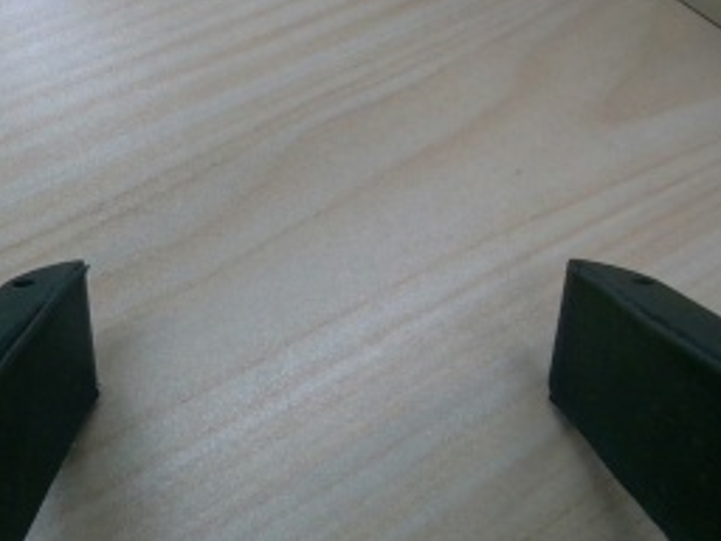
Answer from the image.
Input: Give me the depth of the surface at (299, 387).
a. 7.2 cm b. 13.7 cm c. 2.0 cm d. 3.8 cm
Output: b
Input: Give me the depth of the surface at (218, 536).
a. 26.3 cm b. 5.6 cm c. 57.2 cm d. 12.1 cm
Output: d
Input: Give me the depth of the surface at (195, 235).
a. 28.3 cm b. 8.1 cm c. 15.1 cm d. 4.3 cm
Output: c
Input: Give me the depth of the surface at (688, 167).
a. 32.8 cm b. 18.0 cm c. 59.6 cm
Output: b
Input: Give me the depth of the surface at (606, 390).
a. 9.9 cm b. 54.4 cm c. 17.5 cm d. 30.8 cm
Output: a
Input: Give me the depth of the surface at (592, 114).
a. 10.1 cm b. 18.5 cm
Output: b
